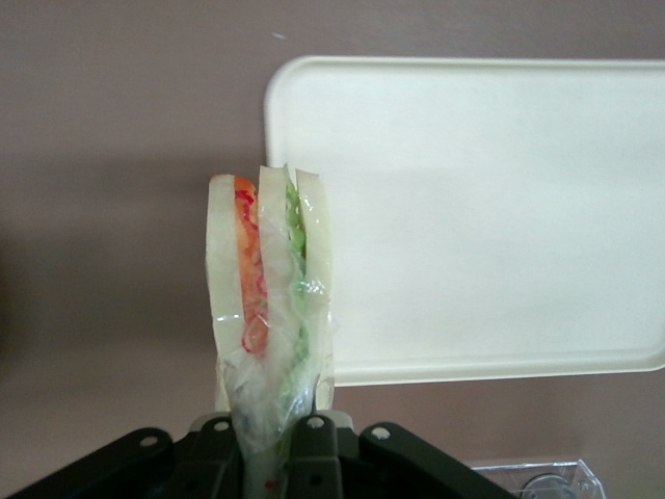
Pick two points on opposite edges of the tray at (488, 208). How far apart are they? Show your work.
Actual size ≈ 27.6 cm
Edges: (464, 59), (464, 379)
Size in pixels = 379 − 59 = 320 px
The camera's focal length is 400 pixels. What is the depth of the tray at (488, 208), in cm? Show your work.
Depth = focal length × actual size ÷ size in pixels = 400 × 27.6 ÷ 320 = 34.5 cm
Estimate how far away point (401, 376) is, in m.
0.37
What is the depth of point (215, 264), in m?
0.15
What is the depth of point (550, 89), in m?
0.30
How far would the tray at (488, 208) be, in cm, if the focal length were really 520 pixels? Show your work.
Depth = focal length × actual size ÷ size in pixels = 520 × 27.6 ÷ 320 = 44.9 cm
